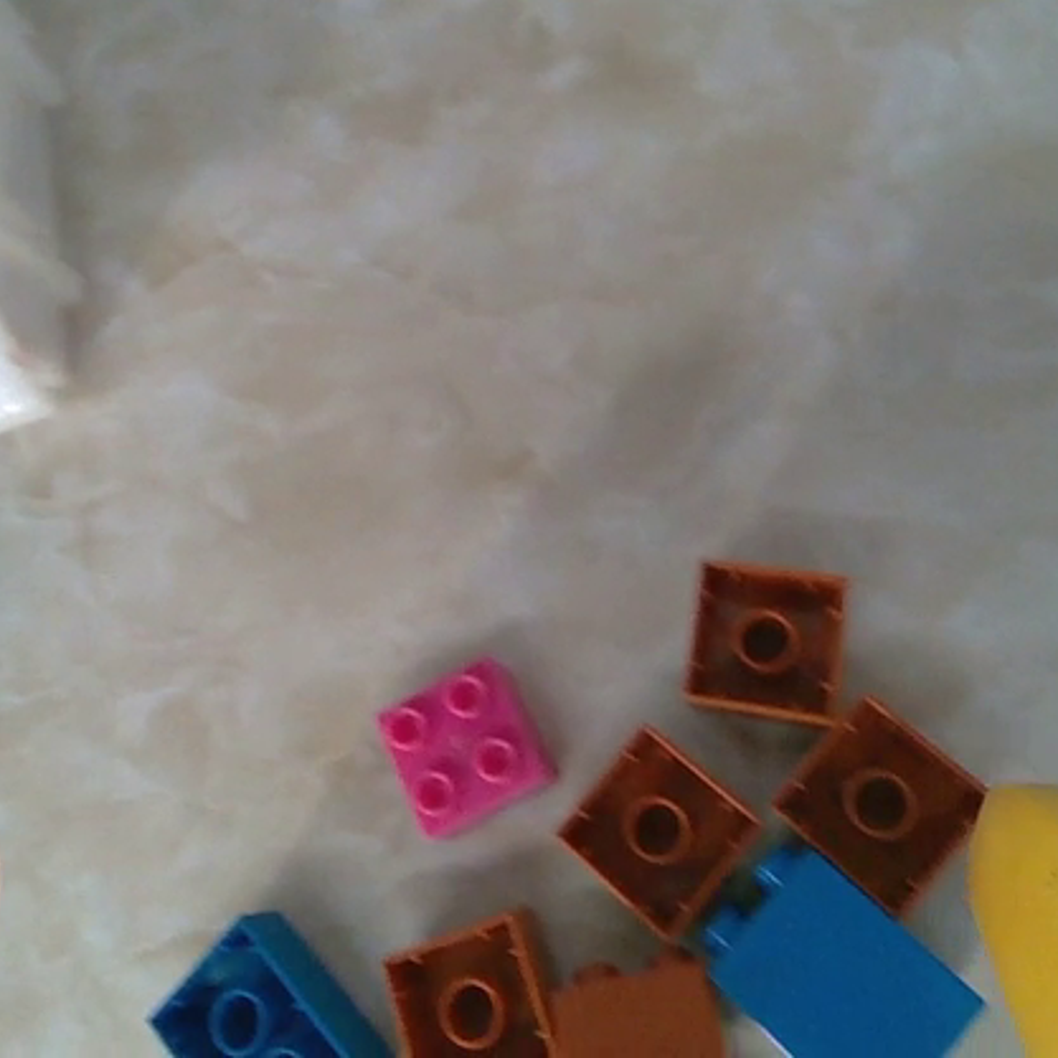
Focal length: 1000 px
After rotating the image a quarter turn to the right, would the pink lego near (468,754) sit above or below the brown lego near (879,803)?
Above
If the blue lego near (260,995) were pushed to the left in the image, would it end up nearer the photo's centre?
No
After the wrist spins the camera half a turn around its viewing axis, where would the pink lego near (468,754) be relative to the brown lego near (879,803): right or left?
Right
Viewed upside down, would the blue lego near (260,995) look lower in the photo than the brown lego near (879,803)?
No
